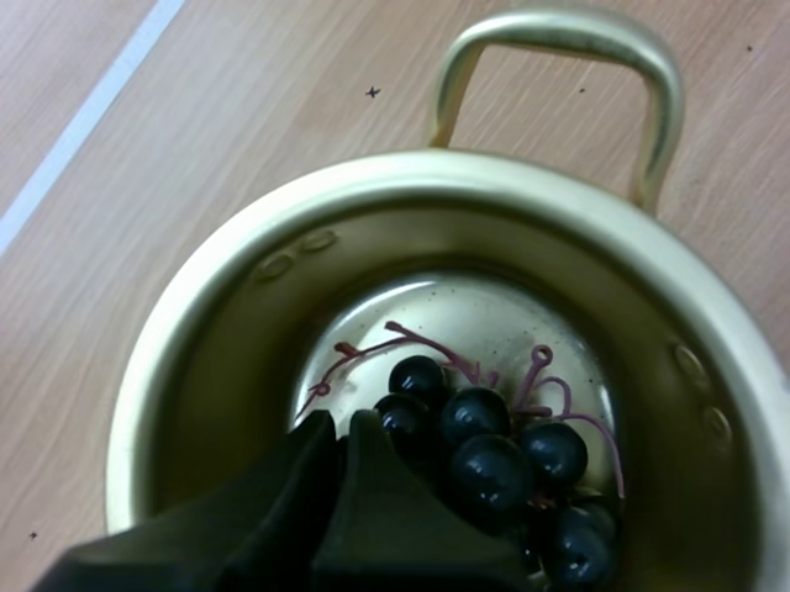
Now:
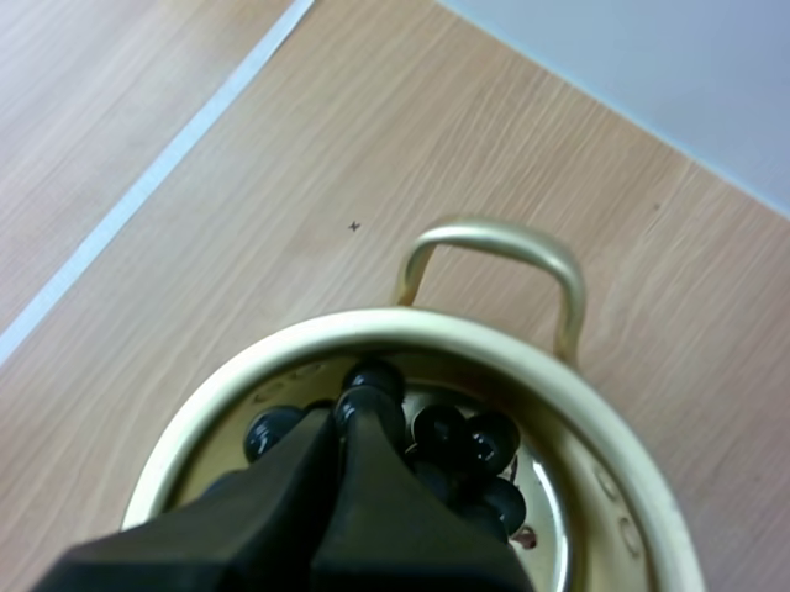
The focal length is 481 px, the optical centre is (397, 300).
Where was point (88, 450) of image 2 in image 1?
[91, 353]
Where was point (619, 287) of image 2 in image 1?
[693, 153]
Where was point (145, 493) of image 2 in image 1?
[135, 379]
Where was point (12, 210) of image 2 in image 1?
out of view
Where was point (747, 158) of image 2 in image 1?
out of view
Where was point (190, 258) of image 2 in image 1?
[187, 139]
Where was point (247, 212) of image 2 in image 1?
[248, 82]
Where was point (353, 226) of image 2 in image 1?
[372, 92]
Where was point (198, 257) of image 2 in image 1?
[195, 137]
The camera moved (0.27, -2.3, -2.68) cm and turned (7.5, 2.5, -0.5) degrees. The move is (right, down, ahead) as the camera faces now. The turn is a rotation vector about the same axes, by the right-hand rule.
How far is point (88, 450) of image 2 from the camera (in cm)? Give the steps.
Same point in image 1: (91, 353)
Lens distortion: small
Corrected for the turn = (91, 353) rotated by (-7.5, -2.5, 0.5) degrees = (52, 418)
Shift in x = 52 − 88 = -36 px
Pixels from centre = 52 − 397 = -345 px
Depth = (focal length × move right − pixels from centre × move ahead) / shift = (481 × 0.27 − (-345) × (-2.68)) / (-36) = (129.87 − 924.6) / (-36) = -794.73 / (-36) = 22.1 cm
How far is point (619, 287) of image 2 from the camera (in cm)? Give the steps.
Same point in image 1: (693, 153)
Lens distortion: small
Corrected for the turn = (693, 153) rotated by (-7.5, -2.5, 0.5) degrees = (658, 225)
Shift in y = 225 − 287 = -62 px
Pixels from centre = 225 − 300 = -75 px
Depth = (focal length × move down − pixels from centre × move ahead) / shift = (481 × (-2.3) − (-75) × (-2.68)) / (-62) = (-1106.3 − 201) / (-62) = -1307.3 / (-62) = 21.1 cm
